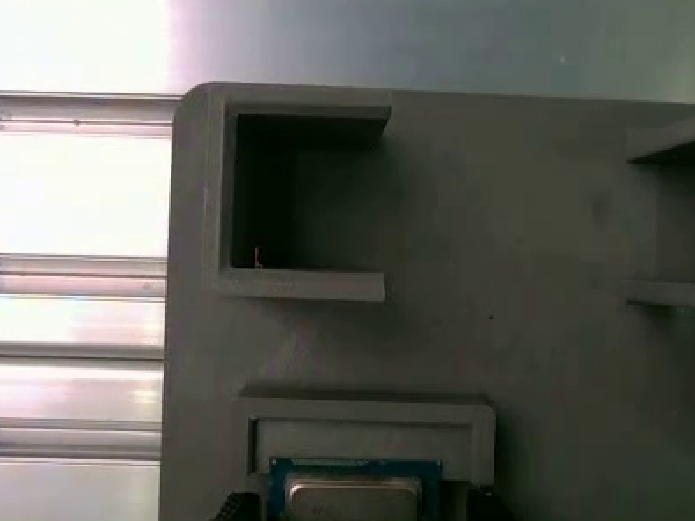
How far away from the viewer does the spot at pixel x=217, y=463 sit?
163 mm.
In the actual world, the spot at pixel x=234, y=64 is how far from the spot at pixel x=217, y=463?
Estimated: 96 mm.
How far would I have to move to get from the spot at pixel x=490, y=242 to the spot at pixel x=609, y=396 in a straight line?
Straight line: 46 mm.
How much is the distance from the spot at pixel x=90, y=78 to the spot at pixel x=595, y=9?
Somewhere around 126 mm.
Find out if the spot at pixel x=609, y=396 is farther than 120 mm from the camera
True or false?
true
